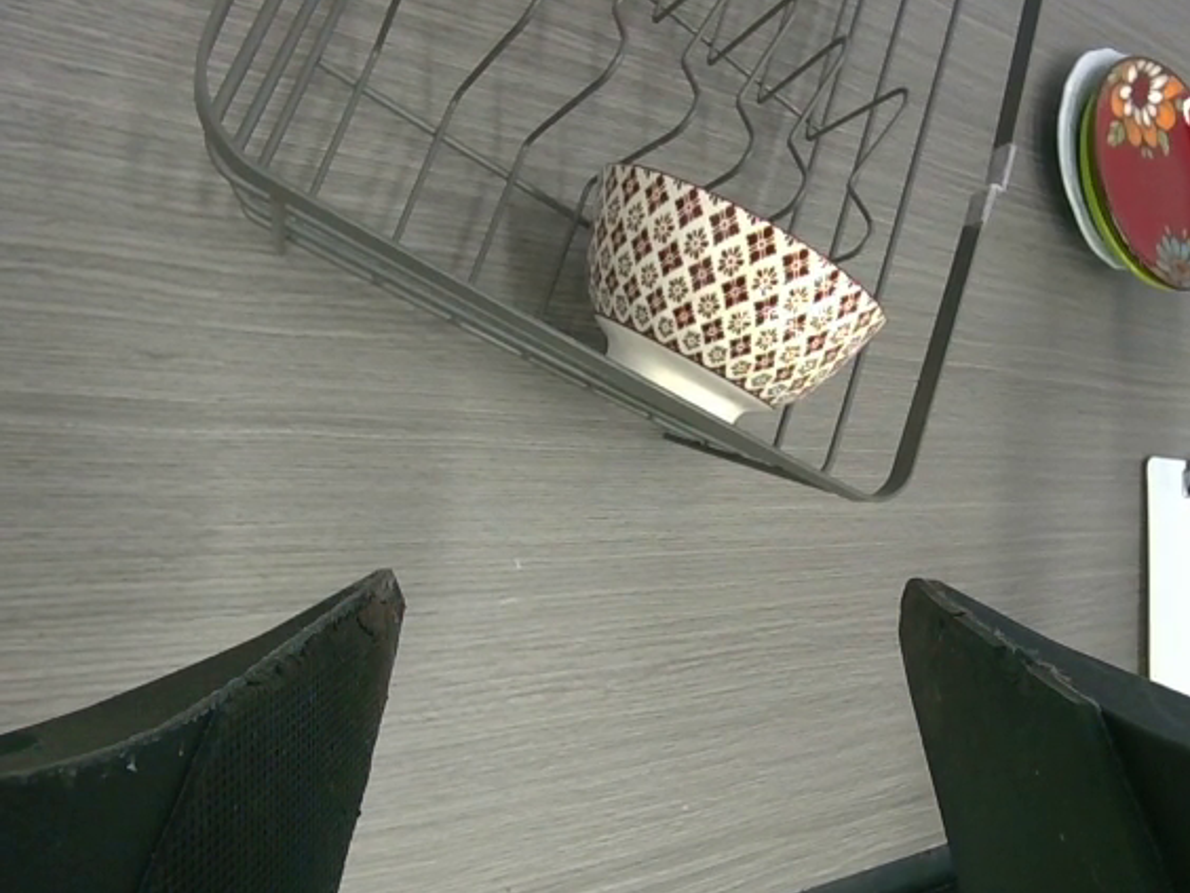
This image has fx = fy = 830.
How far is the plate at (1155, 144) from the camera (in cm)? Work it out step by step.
Real size ≈ 15.7 cm
Edges: (1143, 57), (1178, 287)
Apparent size = √((1178 − 1143)² + (287 − 57)²) = 233 px
Depth = focal length × real size ÷ apparent size = 830 × 15.7 ÷ 233 = 55.9 cm
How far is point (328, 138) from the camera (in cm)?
30.1
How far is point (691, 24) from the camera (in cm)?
38.9
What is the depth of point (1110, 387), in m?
0.590
